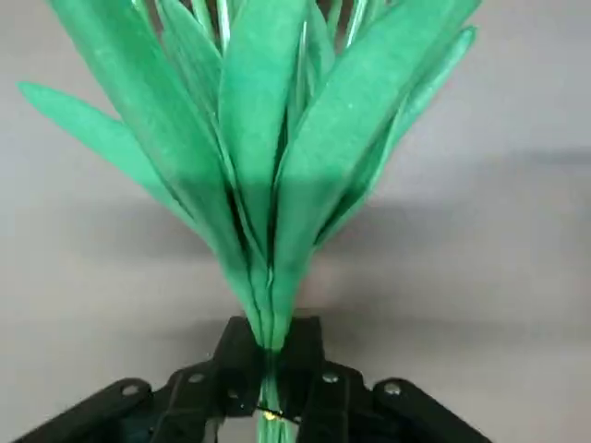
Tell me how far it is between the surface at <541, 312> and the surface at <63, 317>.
10 inches
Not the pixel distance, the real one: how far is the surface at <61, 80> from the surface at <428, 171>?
8 inches
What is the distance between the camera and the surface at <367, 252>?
7 inches
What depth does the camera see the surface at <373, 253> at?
7 inches
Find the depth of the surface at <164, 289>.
7 inches
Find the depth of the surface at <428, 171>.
7 inches
